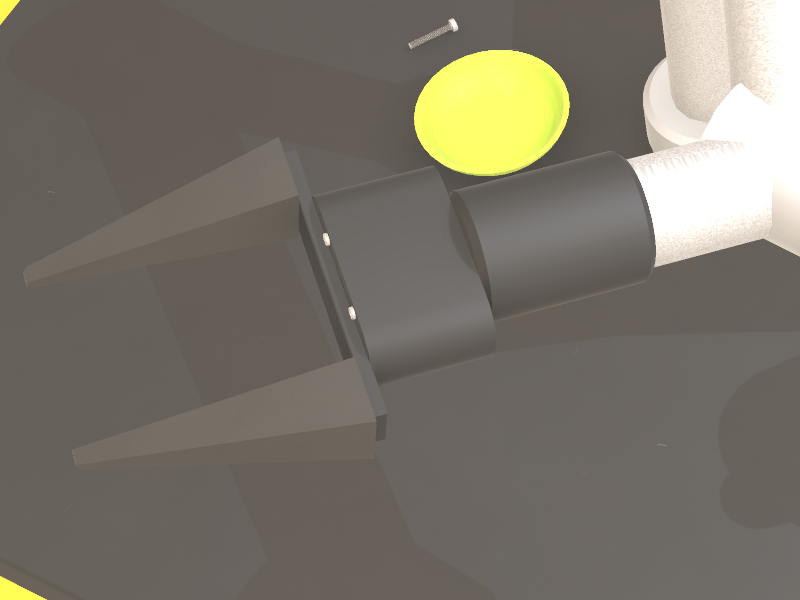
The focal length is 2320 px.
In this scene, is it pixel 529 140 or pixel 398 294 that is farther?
pixel 529 140

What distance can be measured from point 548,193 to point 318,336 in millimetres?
392

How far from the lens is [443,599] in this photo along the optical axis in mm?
1171

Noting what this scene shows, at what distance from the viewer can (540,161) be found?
131.3 centimetres

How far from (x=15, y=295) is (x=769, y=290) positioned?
42.6 centimetres

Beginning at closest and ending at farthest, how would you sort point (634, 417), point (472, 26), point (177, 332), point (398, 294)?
point (398, 294), point (634, 417), point (177, 332), point (472, 26)

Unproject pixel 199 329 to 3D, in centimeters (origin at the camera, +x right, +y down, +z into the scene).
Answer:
(-11.1, 1.6, 128.9)

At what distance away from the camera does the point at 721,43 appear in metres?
1.211

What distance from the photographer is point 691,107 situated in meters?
1.259

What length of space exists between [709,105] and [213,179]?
0.420 metres

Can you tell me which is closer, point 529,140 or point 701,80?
point 701,80

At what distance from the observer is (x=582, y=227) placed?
89.5cm

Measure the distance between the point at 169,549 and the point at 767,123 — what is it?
1.460 feet

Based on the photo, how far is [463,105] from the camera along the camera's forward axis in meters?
1.339

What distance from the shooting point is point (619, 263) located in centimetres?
90.3

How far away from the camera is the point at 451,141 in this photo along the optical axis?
132.6cm

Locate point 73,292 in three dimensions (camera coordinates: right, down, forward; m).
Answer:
(-0.186, -0.004, 1.318)

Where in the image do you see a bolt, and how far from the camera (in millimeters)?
(435, 33), 1372 millimeters
